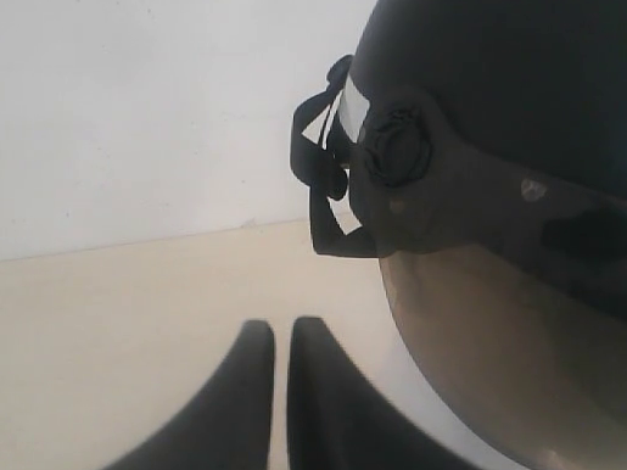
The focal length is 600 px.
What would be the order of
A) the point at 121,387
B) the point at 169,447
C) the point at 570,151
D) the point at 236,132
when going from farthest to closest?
the point at 236,132 → the point at 121,387 → the point at 570,151 → the point at 169,447

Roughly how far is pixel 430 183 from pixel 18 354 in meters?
0.449

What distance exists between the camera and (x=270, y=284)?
0.679 m

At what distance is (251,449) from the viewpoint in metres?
0.069

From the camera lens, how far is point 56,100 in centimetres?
58.9

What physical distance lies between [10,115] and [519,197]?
533 mm

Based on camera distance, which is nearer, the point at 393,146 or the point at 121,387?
the point at 393,146

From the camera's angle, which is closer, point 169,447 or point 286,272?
point 169,447

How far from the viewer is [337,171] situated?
0.299 m

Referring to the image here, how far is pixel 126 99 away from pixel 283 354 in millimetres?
570

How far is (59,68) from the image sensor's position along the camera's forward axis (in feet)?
1.887

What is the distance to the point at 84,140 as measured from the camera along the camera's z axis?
625 millimetres

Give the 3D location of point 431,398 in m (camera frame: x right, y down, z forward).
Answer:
(0.105, 0.146, 0.544)

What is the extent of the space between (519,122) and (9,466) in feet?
1.370

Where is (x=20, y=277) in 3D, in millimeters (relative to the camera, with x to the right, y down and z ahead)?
(-315, 45, 634)

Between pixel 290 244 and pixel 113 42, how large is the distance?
1.049 ft

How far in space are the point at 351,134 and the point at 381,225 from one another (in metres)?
0.053

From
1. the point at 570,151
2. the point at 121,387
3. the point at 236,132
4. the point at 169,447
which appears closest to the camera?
the point at 169,447

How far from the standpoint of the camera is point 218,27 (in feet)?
2.050

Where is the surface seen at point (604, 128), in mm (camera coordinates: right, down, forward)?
(87, -32, 185)

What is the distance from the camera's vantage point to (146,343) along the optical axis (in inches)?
22.13

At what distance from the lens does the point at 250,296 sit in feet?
2.138
